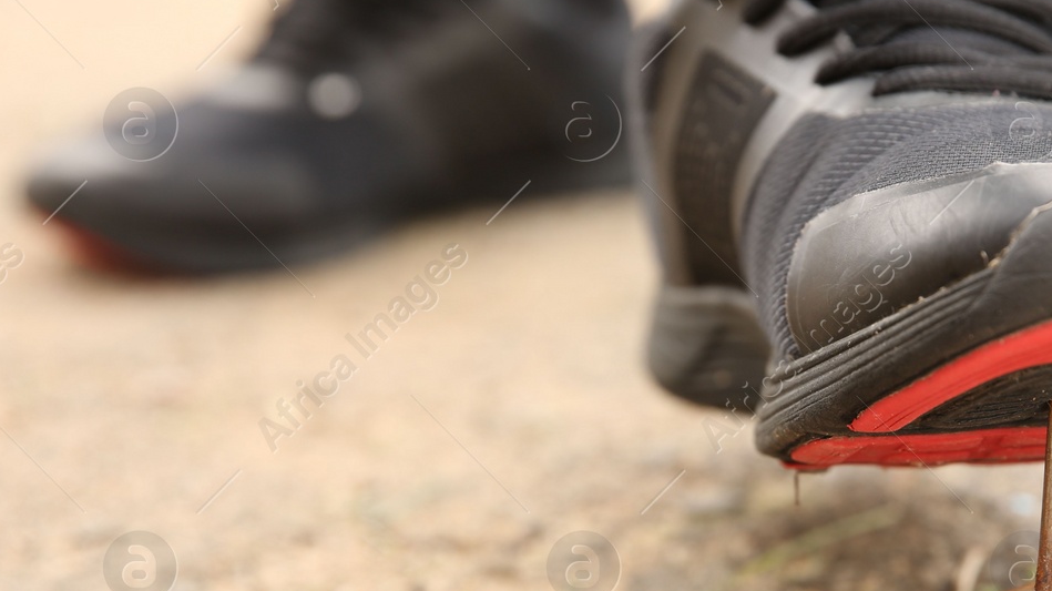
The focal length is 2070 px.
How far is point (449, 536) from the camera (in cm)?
56.2
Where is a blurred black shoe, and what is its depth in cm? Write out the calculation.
Location: (356, 119)
Edge pixels: (37, 210), (622, 33)
Size in the image = √((622 − 37)² + (210 − 33)²) = 611 px
True size ≈ 23.7 cm
Distance = focal length × true size / size in the image = 2070 × 23.7 / 611 = 80.3 cm
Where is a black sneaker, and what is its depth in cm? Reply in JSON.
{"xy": [935, 172], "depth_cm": 40.8}
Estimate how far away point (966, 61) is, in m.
0.458
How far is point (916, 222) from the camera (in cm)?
39.6
